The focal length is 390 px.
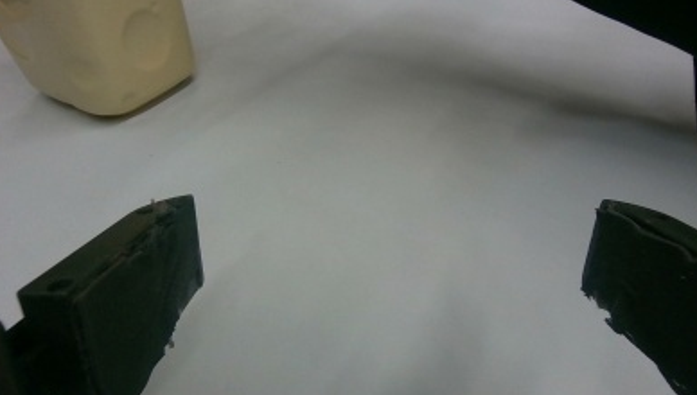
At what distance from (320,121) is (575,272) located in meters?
0.17

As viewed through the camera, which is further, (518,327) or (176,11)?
(176,11)

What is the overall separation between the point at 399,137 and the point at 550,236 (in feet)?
0.34

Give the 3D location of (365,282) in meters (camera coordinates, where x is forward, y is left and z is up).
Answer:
(0.172, -0.008, -0.038)

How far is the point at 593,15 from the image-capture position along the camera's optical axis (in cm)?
40.7

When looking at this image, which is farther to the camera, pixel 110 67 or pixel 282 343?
pixel 110 67

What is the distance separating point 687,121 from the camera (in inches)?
10.84

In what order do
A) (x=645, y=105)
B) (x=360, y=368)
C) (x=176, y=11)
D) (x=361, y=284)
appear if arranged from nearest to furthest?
(x=360, y=368) < (x=361, y=284) < (x=176, y=11) < (x=645, y=105)

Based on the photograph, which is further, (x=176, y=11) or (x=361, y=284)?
(x=176, y=11)

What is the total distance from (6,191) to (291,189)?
143 millimetres

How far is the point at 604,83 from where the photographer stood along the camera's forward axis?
0.31 m

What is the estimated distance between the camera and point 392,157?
23.2 cm

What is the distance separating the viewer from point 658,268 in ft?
0.22

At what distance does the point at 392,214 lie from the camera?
20.0 centimetres

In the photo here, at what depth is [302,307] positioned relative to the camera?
0.16 meters

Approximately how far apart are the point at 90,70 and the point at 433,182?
0.20m

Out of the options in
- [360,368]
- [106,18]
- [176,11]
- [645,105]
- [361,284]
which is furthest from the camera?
[645,105]

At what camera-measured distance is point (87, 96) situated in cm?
22.5

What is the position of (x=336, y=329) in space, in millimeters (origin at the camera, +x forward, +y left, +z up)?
(157, 5, -53)

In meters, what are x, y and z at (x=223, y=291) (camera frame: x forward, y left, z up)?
(0.166, 0.053, -0.040)

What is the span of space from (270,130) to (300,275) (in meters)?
0.11

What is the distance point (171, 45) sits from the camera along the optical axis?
0.25 meters

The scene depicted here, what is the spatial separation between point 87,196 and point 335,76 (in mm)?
179
